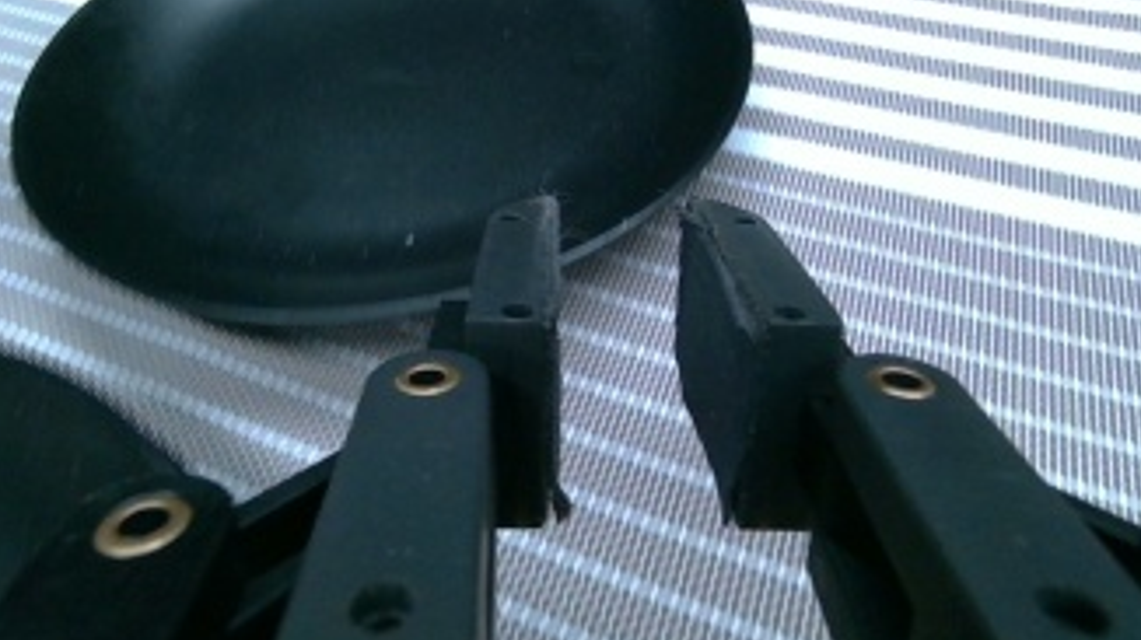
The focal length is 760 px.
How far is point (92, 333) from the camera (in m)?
0.19
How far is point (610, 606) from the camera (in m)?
0.15
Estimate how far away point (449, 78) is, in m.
0.24
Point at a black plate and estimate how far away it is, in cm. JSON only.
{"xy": [407, 54], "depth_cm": 25.2}
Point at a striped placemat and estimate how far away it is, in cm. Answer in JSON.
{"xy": [953, 155], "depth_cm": 22.1}
